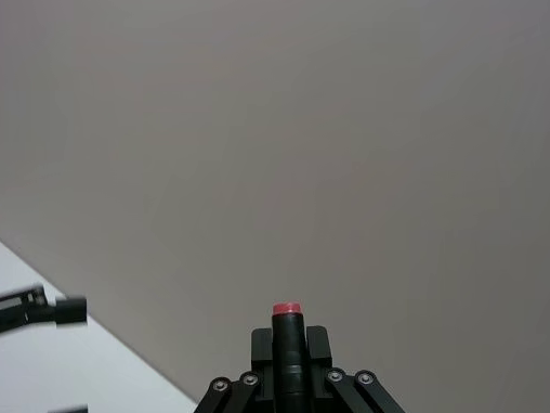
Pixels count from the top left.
Which sits further from the lens, the point at 160,210 or the point at 303,155? The point at 160,210.
I want to know how far the point at 527,309 is from the camera. (Unit: cm) 25.8 cm.
How far does the point at 525,298 lie from the point of view of this shot? (Unit: cm) 25.9 cm.
Which is the far one, the point at 63,155 or the point at 487,268? The point at 63,155.
Tell me how far it is between the point at 109,242 and the point at 527,309. (Unit: cm) 43.5 cm.
Between the point at 63,155 and the point at 487,268, how far is it? (Unit: cm) 50.8 cm.
The point at 109,242 is how far from the camera? (Unit: cm) 51.0 cm.
